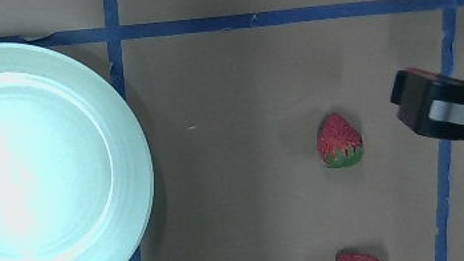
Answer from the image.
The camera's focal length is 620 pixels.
Query: Centring the plate seen at [9, 167] horizontally in the frame: does it need to travel right or left?
a) left
b) right
Result: b
Query: The strawberry seen at [340, 141] stays where it is. Does the plate seen at [9, 167] need to be moved left or right to reach it?
a) left
b) right
Result: b
Query: Hey, can you tell me if the strawberry seen at [340, 141] is wider than 7.3 cm?
a) Yes
b) No
Result: b
